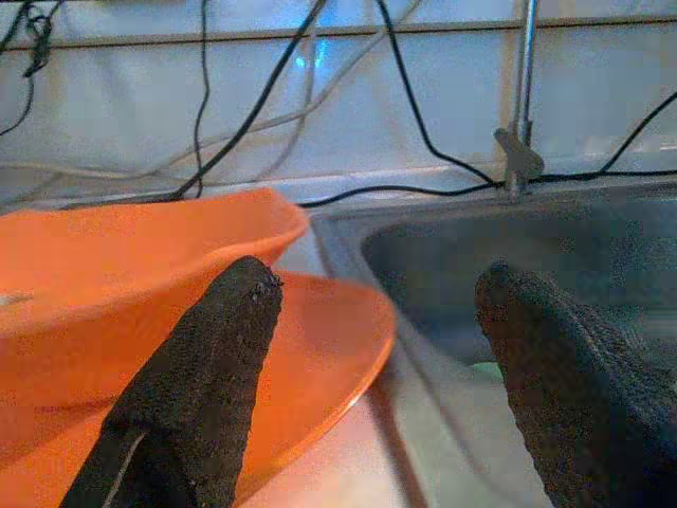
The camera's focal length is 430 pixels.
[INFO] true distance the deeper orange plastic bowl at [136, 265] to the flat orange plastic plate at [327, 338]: 13.5 centimeters
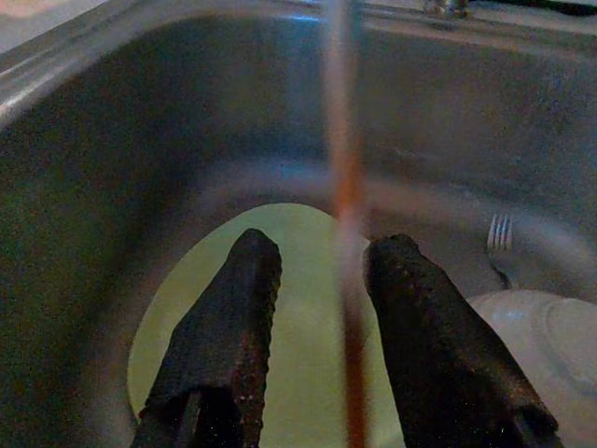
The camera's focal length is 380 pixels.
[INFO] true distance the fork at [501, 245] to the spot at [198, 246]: 30.5 centimeters
